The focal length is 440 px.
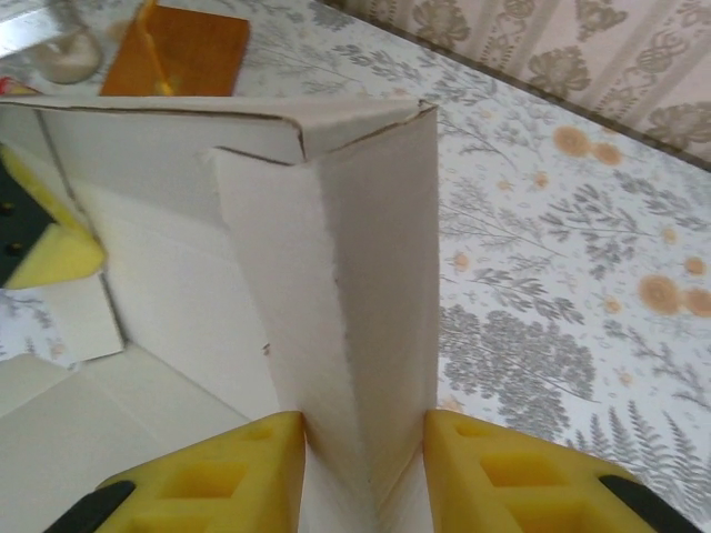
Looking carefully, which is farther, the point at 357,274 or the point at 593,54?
the point at 593,54

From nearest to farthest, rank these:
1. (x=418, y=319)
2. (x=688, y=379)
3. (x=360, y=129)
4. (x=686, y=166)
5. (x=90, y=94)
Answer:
(x=360, y=129) < (x=418, y=319) < (x=688, y=379) < (x=90, y=94) < (x=686, y=166)

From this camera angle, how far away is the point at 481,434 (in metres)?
0.077

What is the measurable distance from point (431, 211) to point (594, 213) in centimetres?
42.3

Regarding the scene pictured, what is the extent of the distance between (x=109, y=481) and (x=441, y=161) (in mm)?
423

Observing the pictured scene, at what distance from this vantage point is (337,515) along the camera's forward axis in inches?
3.97

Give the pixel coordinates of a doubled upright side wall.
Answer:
[356,299]

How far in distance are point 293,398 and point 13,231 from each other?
6.03 inches

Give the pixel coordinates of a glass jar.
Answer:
[61,44]

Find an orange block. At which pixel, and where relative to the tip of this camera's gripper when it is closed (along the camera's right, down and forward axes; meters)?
(178, 49), offset (-0.188, -0.260, 0.352)

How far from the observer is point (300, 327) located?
0.251 feet

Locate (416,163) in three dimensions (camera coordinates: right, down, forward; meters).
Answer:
(0.010, -0.018, 0.074)

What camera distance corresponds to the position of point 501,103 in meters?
0.480

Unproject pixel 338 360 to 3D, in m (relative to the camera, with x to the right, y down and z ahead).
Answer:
(-0.003, 0.016, 0.073)

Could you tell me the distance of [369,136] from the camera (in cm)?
6.4

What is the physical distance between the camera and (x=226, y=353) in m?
0.178

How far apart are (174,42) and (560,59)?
16.02 inches

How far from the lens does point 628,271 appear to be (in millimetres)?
417

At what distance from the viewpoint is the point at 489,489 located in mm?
61

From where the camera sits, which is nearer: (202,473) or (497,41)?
(202,473)
